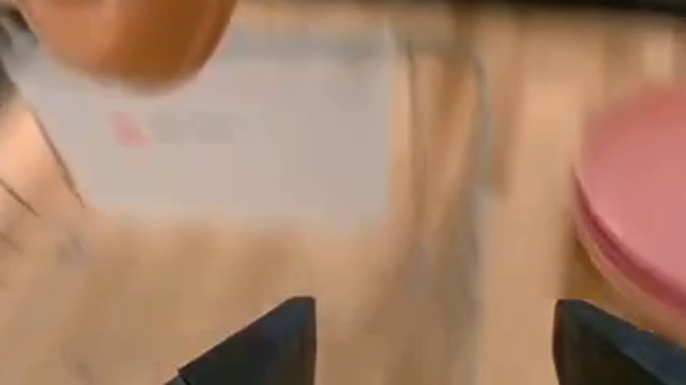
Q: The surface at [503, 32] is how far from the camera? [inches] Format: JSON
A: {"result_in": 21.6}
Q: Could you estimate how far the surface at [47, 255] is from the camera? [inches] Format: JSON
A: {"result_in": 17.7}
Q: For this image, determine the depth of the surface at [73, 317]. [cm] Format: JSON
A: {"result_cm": 41.4}
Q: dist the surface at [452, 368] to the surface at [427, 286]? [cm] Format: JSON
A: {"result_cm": 5.7}
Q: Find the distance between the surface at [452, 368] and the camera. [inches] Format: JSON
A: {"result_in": 13.9}
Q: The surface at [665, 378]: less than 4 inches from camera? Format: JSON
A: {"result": true}
